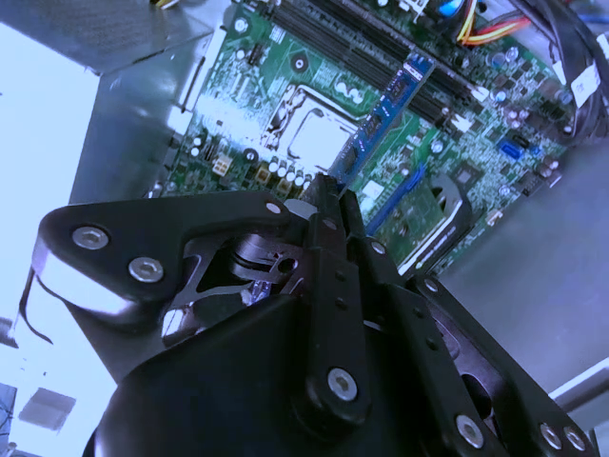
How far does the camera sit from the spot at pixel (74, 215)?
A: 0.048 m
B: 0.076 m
B
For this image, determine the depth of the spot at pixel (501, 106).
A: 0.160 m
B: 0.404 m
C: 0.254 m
C
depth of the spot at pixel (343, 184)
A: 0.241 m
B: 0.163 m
B
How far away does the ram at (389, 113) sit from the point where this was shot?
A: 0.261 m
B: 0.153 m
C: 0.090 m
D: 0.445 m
B
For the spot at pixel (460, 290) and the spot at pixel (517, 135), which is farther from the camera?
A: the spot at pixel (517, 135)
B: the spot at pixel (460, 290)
B
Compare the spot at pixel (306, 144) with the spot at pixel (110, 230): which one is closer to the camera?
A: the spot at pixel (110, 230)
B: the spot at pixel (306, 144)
A
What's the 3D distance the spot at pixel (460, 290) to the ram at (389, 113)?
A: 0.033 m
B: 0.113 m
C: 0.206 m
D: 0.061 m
C
